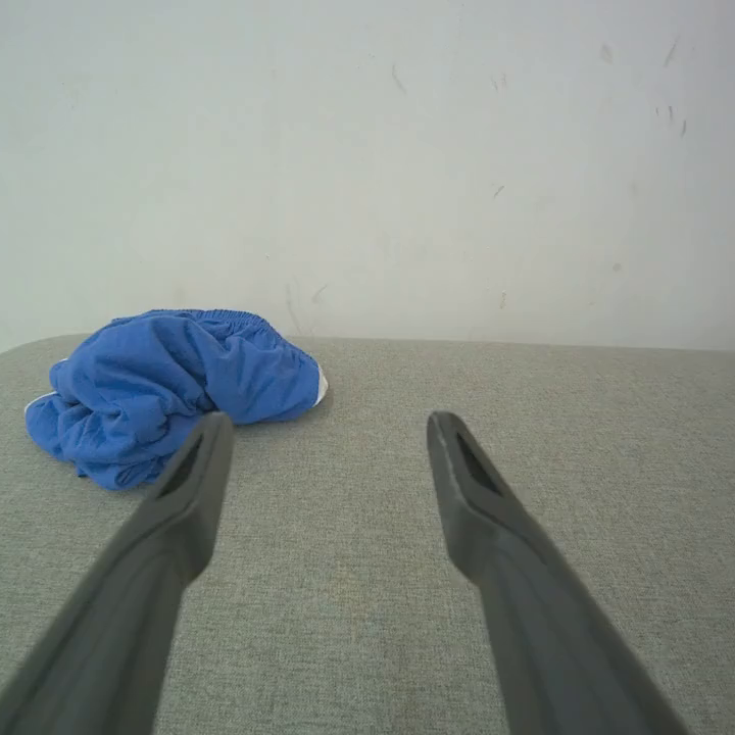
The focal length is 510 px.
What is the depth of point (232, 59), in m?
0.495
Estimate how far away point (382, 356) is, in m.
0.443
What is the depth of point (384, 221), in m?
0.574
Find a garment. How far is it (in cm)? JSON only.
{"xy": [173, 388], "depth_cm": 29.5}
